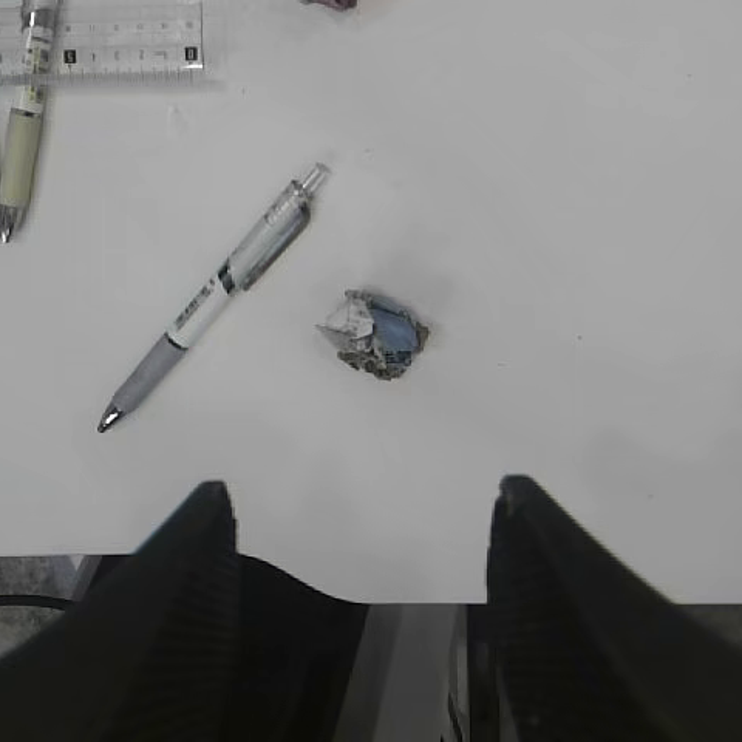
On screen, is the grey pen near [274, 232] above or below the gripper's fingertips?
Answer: above
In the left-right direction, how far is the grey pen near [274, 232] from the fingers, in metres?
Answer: left 0.03m
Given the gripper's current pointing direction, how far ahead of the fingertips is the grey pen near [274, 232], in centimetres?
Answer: 20cm
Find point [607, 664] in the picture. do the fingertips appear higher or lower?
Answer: higher
